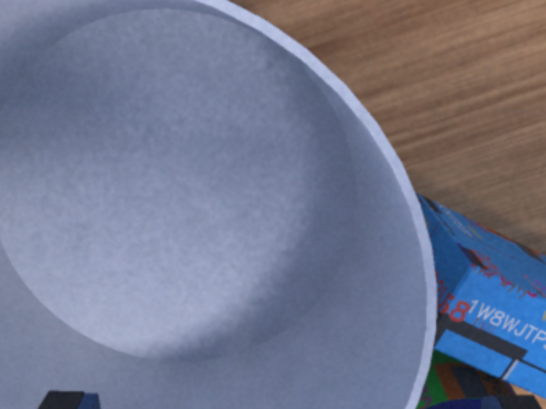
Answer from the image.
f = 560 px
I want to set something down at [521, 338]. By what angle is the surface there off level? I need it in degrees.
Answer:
0
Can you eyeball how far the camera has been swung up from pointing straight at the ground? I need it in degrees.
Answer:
18
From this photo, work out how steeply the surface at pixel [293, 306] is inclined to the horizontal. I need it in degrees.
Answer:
0
